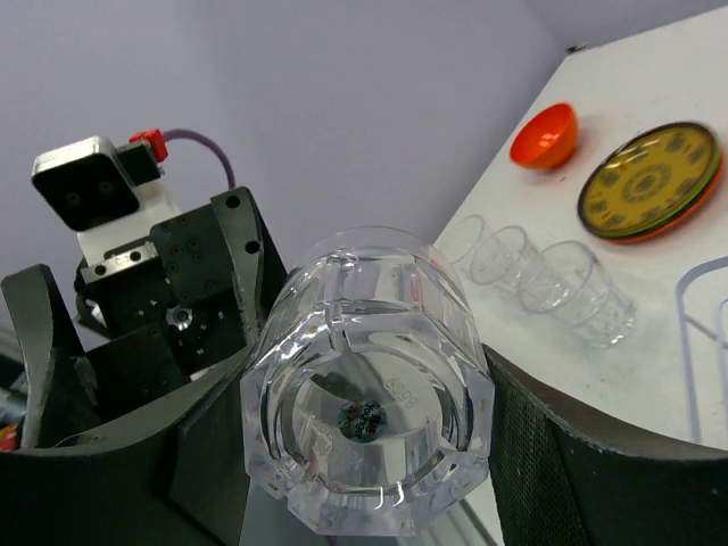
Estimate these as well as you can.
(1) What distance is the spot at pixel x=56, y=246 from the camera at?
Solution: Approx. 28.3 in.
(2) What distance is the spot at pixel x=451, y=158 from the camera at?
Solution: Approx. 35.0 in.
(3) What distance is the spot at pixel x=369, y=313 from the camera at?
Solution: Approx. 4.2 in.
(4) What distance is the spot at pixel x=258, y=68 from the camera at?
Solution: Approx. 29.4 in.
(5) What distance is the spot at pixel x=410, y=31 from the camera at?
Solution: Approx. 31.7 in.
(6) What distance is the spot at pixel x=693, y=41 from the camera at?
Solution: Approx. 23.5 in.
